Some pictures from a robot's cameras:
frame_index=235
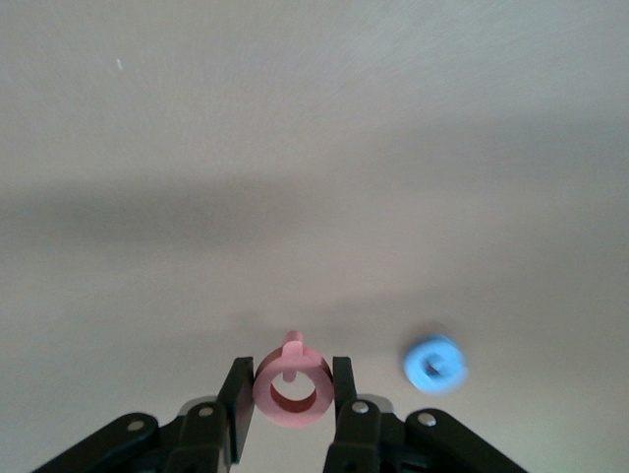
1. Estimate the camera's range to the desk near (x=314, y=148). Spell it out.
eighteen centimetres
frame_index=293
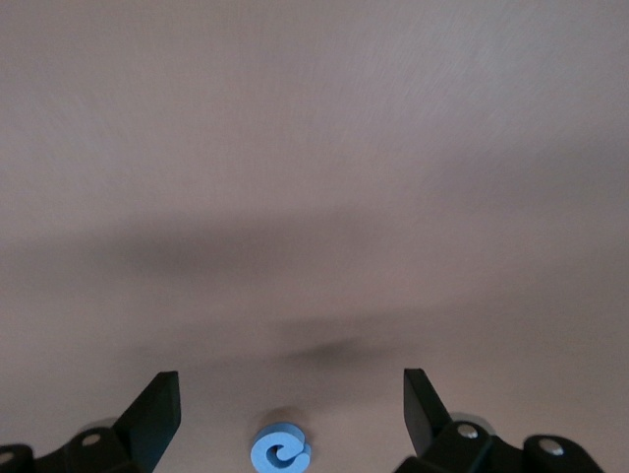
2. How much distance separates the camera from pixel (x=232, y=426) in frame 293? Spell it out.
twenty-one centimetres
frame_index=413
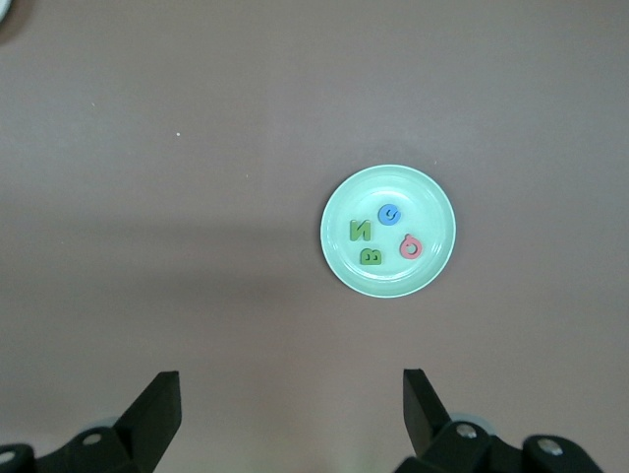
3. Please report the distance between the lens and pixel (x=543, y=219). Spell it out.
fifty-eight centimetres
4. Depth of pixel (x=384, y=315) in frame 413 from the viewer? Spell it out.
sixty-one centimetres
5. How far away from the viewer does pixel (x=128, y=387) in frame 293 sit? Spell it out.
twenty-one centimetres
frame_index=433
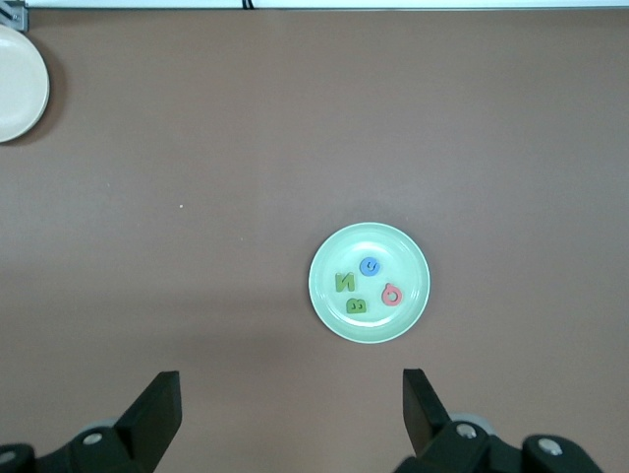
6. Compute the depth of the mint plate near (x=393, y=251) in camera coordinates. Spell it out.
sixty-four centimetres
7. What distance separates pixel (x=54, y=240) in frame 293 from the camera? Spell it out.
nineteen centimetres
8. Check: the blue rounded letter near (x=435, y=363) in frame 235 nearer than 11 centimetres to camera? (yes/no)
no
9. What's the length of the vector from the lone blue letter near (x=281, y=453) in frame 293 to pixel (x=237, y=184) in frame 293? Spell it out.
fifteen centimetres
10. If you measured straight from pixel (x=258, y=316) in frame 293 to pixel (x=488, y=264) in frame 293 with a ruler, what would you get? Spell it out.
twelve centimetres
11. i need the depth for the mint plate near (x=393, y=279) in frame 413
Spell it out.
fifty-nine centimetres
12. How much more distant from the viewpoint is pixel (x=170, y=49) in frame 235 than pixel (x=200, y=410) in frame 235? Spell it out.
five centimetres
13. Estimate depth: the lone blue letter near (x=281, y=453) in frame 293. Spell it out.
twenty-one centimetres
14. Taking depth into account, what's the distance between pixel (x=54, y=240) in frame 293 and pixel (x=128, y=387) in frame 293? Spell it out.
nine centimetres
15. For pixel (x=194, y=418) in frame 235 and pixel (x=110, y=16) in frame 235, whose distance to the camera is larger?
pixel (x=110, y=16) in frame 235
